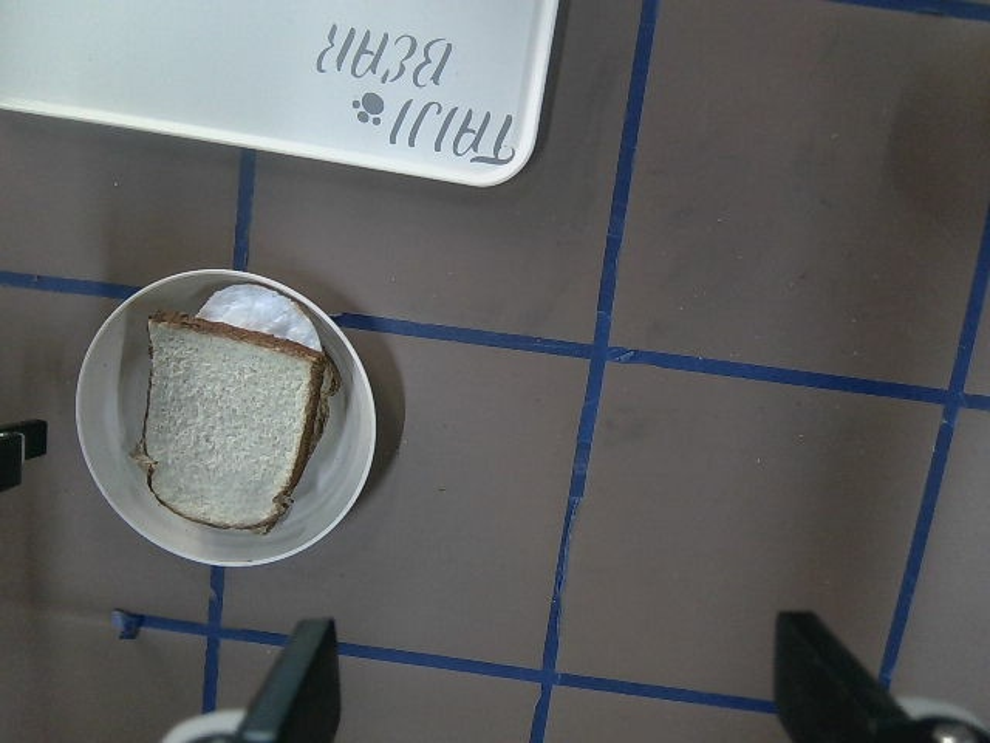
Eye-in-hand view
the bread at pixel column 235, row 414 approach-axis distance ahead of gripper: 30.9 cm.
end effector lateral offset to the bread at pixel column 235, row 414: 18.4 cm to the left.
